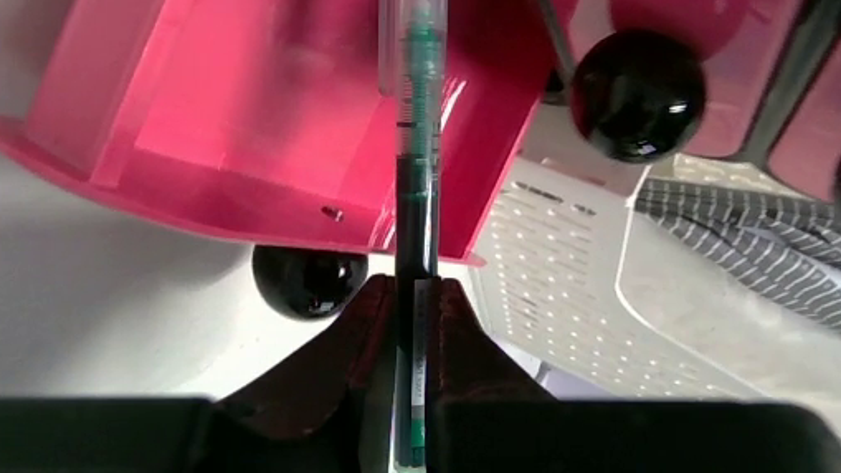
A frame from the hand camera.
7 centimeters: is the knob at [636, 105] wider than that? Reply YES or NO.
NO
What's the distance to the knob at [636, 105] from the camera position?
~13.8 centimeters
